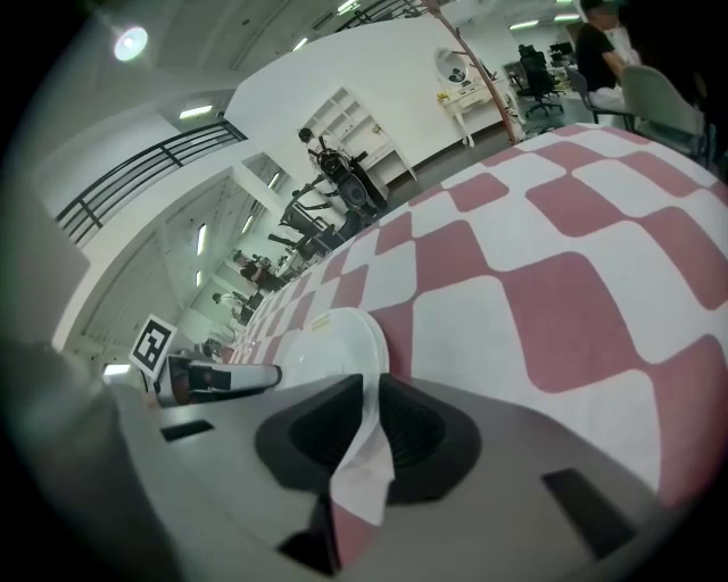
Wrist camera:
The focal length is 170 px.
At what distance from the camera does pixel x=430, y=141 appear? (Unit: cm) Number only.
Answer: 227.2
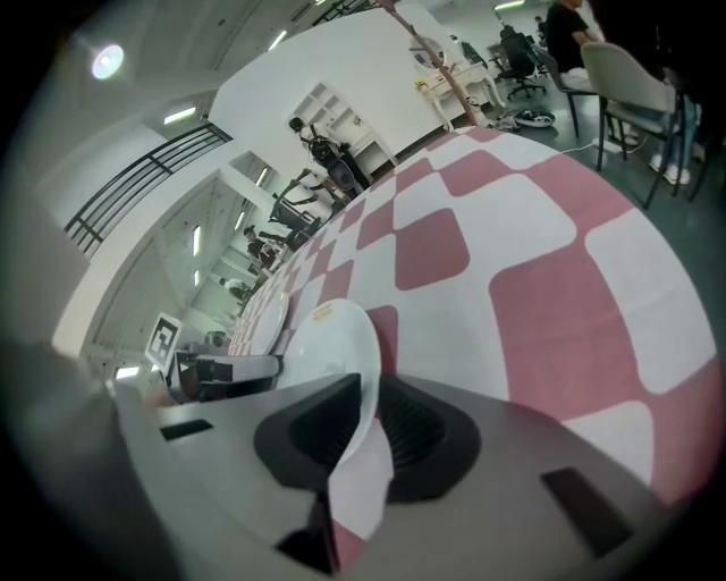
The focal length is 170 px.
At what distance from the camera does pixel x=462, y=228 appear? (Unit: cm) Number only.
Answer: 12.4
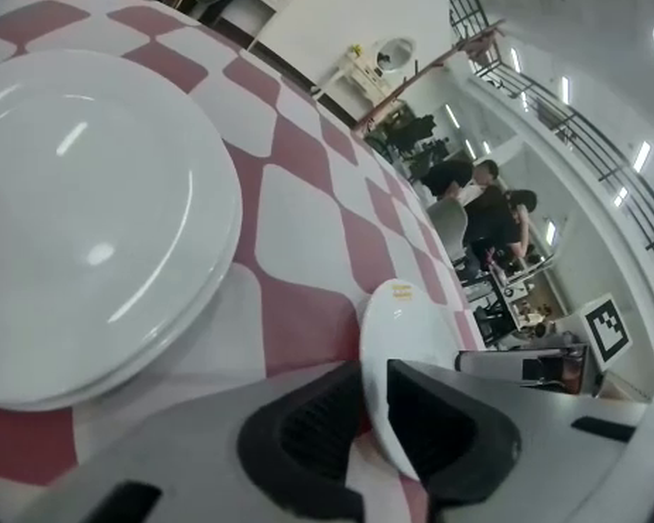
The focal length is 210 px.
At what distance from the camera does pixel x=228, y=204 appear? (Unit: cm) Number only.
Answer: 9.9
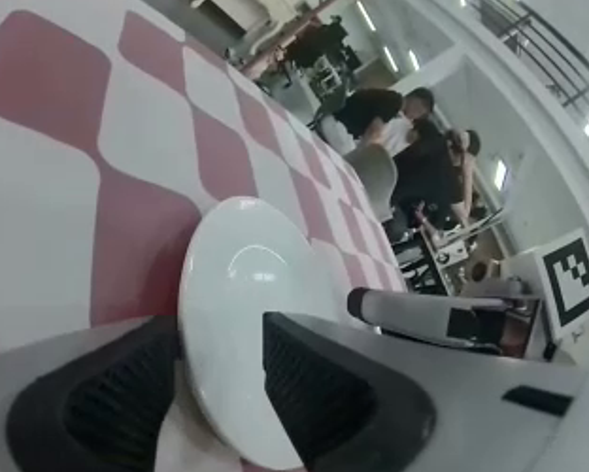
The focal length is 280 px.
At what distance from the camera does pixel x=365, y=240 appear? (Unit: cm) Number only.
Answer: 45.7
